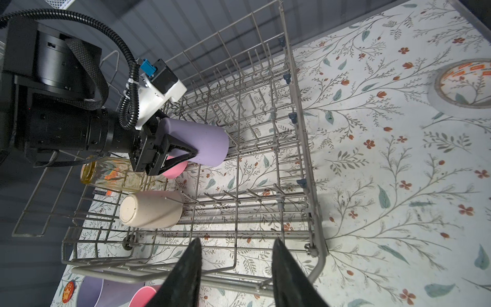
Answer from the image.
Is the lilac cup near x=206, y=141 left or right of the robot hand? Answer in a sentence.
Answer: Compared with the jaws, the lilac cup near x=206, y=141 is off to the left.
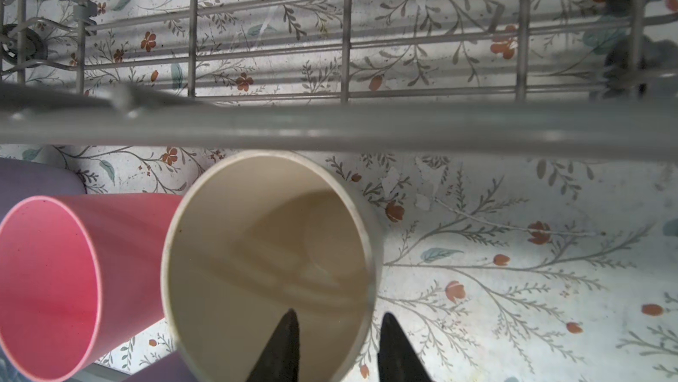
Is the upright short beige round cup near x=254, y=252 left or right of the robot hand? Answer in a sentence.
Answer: Compared with the jaws, the upright short beige round cup near x=254, y=252 is off to the left.
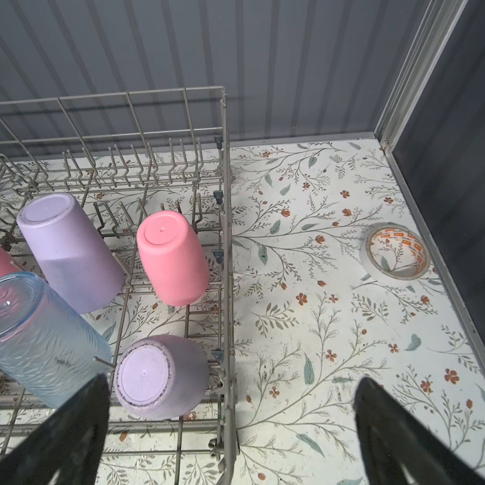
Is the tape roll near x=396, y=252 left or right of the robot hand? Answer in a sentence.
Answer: Compared with the jaws, the tape roll near x=396, y=252 is off to the right.
